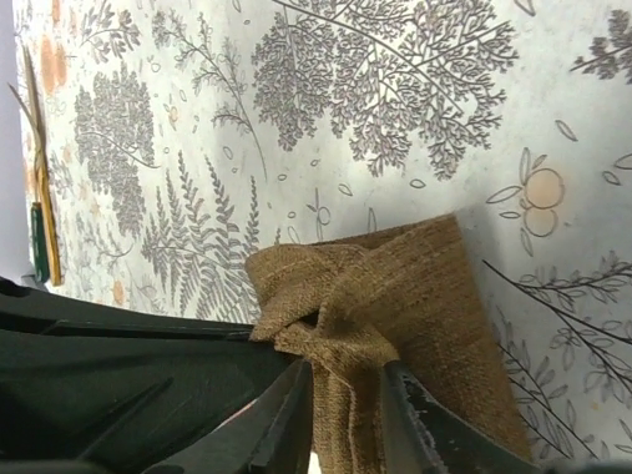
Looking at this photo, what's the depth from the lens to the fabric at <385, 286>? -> Maybe 14.0 cm.
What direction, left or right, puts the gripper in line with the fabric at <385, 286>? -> For the fabric at <385, 286>, it's right.
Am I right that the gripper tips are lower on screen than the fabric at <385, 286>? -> Yes.
